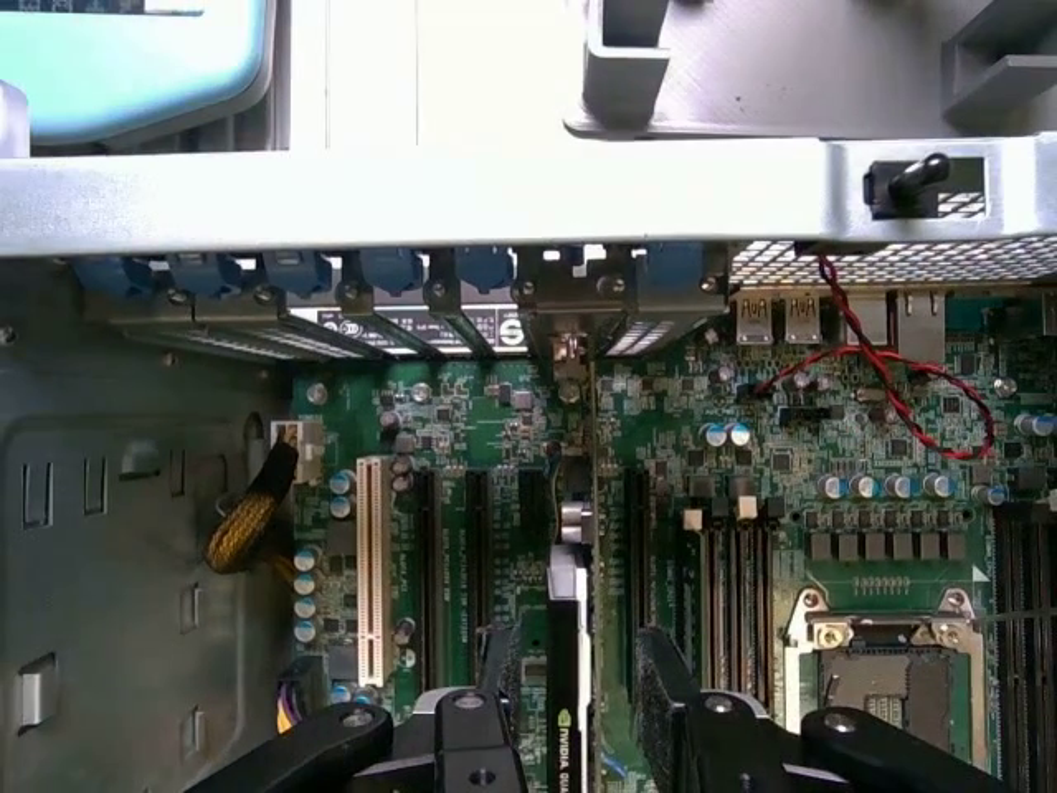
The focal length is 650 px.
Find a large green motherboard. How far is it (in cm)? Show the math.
Pixel: (823, 562)
Endpoints: (315, 567), (1043, 534)
Size in pixels = sqrt((1043 - 315)^2 + (567 - 534)^2) = 729 px
Actual size: about 28.4 cm
Distance from the camera = focal length * actual size / size in pixels = 650 * 28.4 / 729 = 25.3 cm
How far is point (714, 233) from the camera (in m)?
0.106
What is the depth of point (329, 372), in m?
0.261
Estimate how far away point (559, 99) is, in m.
0.281
